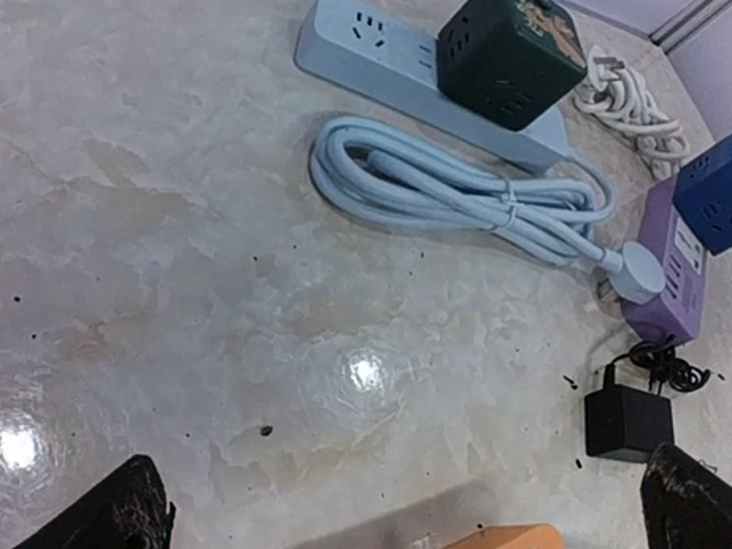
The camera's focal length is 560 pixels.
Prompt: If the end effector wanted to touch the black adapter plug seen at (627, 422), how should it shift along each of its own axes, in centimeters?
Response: It's 11.5 centimetres right, 11.8 centimetres down and 11.5 centimetres forward.

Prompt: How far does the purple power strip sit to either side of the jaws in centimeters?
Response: Close to 16.8 centimetres right.

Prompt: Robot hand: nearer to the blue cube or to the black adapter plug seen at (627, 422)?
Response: The black adapter plug — that one's closer.

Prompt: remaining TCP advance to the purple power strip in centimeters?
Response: Looks like 19.0 centimetres.

